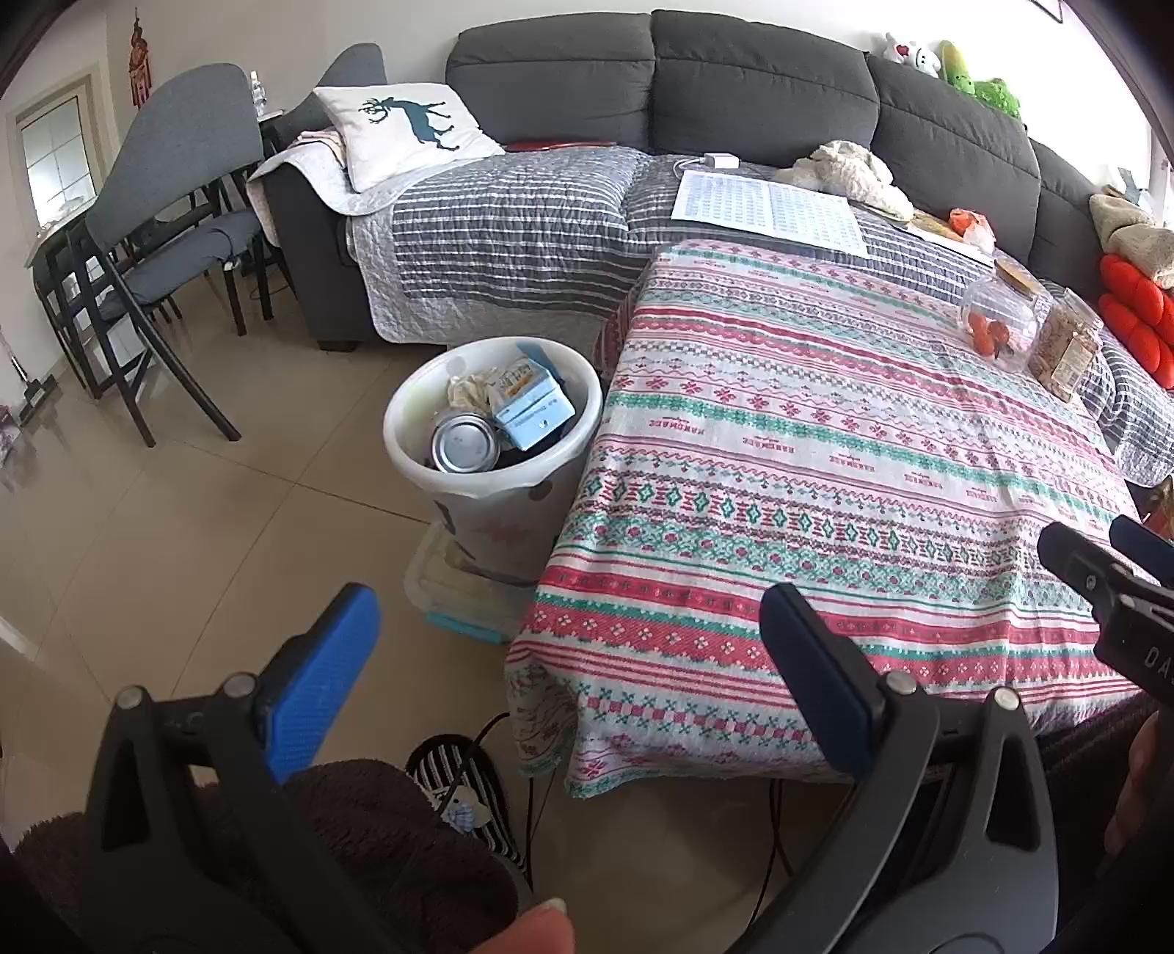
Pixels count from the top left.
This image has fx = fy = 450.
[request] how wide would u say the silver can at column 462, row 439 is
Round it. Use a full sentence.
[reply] For the silver can at column 462, row 439, the width is 0.05 m.
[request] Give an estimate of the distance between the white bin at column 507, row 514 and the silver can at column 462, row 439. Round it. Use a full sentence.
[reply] The white bin at column 507, row 514 and the silver can at column 462, row 439 are 0.07 m apart.
